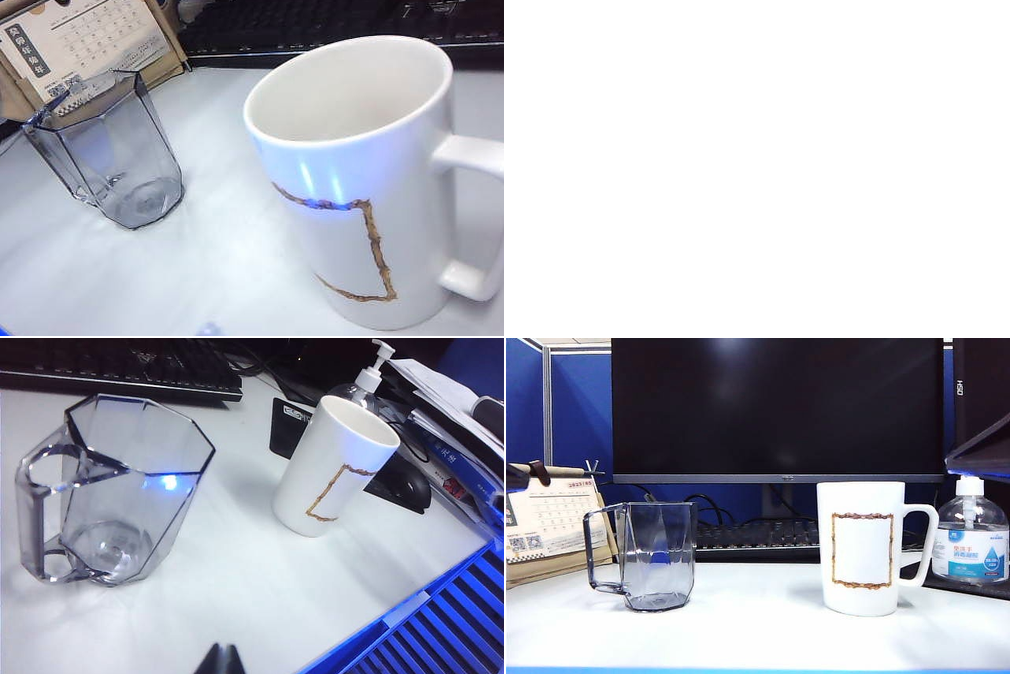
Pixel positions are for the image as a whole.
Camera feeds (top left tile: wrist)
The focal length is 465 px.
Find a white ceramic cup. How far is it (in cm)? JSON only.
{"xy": [362, 177], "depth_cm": 16.7}
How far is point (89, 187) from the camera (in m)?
0.338
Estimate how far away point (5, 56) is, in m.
0.506
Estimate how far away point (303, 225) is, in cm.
20.5
